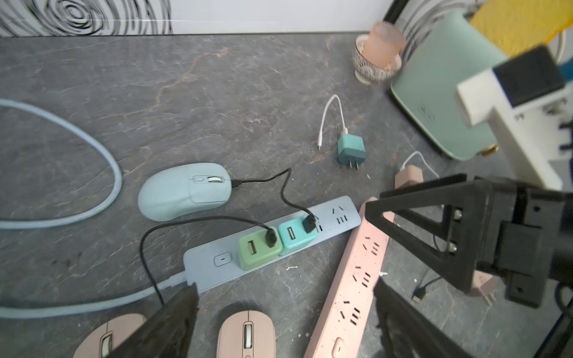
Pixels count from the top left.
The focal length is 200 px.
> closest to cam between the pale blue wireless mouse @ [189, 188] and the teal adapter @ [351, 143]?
The pale blue wireless mouse
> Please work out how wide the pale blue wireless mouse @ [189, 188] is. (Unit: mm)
56 mm
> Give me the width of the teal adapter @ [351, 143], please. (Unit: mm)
47 mm
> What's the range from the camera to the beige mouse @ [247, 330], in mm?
204 mm
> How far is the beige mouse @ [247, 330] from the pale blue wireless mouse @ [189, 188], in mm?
157 mm
